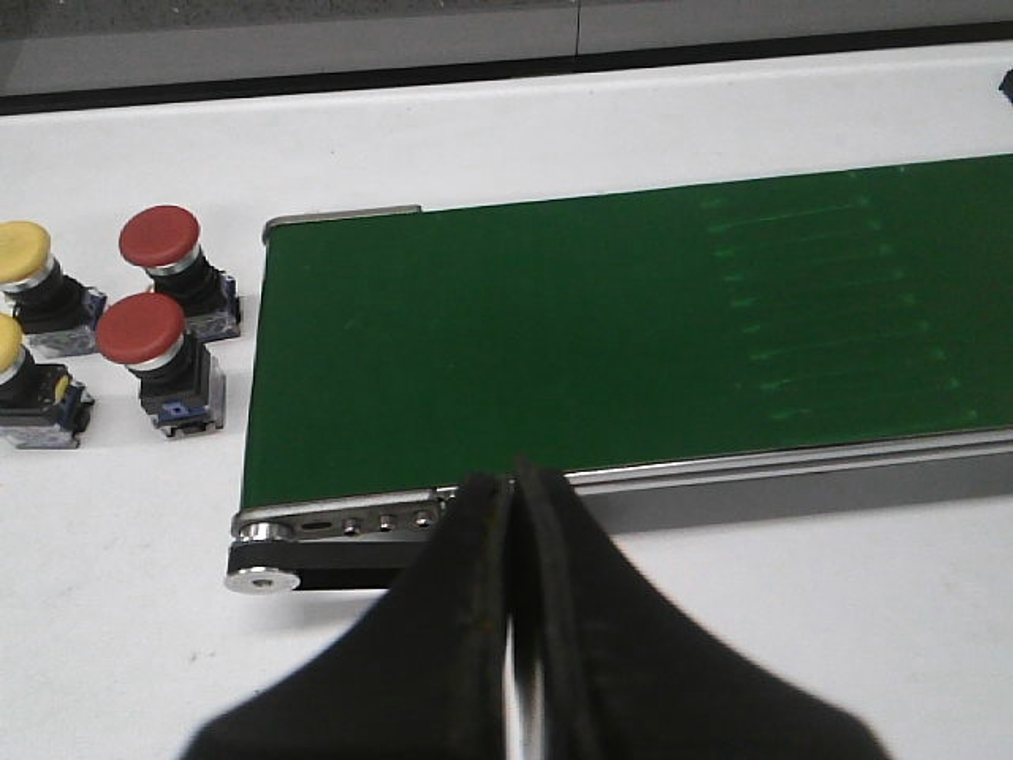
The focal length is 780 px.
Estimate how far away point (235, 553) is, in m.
0.295
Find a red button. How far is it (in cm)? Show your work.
Location: (160, 236)
Opposite edges: (121, 236), (198, 236)
Apparent span = 198 − 121 = 77 px
Real span ≈ 3.7 cm
Distance from the camera = focal length × real span / apparent span = 780 × 3.7 / 77 = 37.5 cm
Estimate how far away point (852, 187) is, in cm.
39.0
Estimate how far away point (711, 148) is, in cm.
50.8
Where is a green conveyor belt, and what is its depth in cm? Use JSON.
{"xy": [817, 309], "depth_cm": 35.0}
